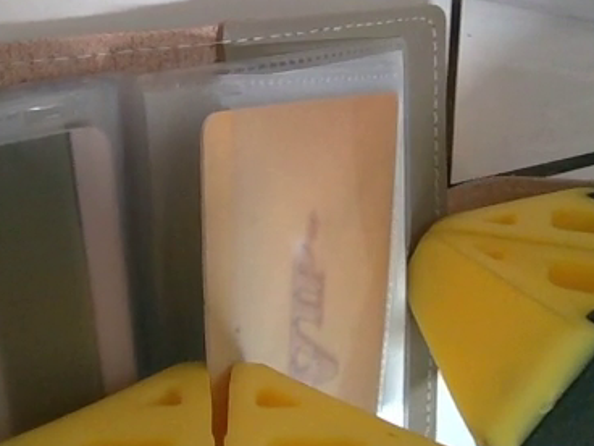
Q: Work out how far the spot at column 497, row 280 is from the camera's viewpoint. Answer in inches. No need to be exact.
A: 5 in
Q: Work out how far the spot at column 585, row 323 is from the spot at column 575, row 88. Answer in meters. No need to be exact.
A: 0.10 m
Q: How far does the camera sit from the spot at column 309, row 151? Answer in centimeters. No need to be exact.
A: 10 cm
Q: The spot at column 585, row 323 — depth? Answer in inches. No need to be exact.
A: 4 in
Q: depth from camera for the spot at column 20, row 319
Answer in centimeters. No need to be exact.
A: 7 cm
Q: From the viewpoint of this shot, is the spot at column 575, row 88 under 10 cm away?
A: no
